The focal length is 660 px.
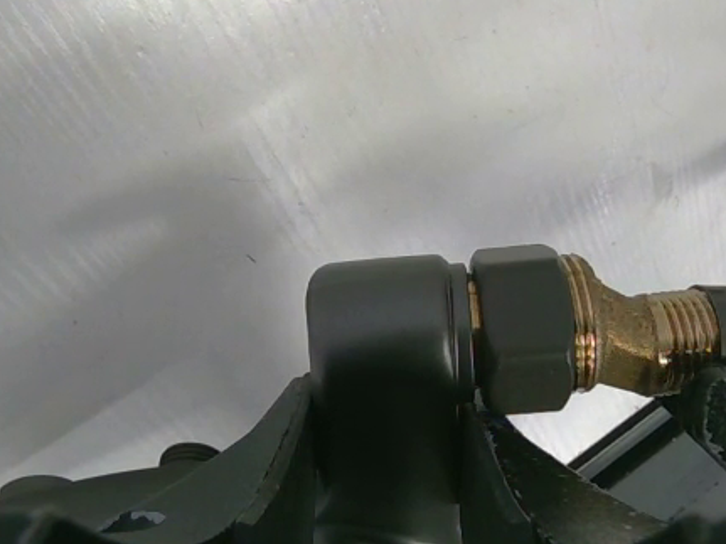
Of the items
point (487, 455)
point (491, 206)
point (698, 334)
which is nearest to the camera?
point (487, 455)

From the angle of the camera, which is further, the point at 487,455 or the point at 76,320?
the point at 76,320

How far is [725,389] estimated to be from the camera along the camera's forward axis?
11.5 centimetres

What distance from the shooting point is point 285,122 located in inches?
7.62

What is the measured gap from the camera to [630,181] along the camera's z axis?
255mm

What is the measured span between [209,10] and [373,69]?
0.048 m

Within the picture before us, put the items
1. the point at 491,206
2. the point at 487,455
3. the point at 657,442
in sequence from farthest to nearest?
the point at 657,442, the point at 491,206, the point at 487,455

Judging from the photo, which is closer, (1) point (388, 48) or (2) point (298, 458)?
(2) point (298, 458)

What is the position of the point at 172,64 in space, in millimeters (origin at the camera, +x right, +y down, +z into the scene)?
(-49, -53, 176)

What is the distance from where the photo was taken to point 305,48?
18.7 cm

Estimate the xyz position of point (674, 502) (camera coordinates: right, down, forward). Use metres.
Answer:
(0.183, 0.135, 0.368)

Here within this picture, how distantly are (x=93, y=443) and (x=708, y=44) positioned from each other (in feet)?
0.840

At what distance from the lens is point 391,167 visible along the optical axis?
213 millimetres

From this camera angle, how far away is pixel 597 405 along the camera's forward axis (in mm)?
305

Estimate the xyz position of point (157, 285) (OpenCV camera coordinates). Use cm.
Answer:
(-6.0, 0.4, 19.9)

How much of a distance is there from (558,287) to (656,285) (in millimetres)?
193

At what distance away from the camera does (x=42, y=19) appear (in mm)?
161

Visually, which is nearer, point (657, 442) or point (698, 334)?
point (698, 334)

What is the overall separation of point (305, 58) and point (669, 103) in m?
0.143

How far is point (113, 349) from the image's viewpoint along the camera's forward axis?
20.1cm

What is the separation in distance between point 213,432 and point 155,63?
0.121 m

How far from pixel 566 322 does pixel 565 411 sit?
199 millimetres

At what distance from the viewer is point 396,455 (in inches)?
4.86
